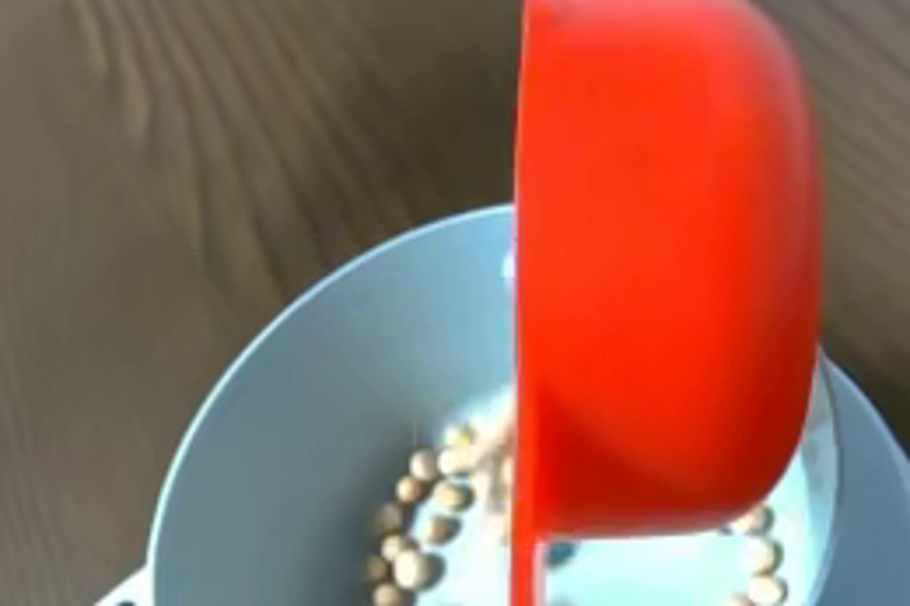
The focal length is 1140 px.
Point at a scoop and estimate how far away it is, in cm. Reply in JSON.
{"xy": [670, 169], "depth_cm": 10.7}
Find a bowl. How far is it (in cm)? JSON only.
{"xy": [379, 362], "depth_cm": 23.3}
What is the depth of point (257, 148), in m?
0.406
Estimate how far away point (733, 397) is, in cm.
10.7
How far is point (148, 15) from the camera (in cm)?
48.7
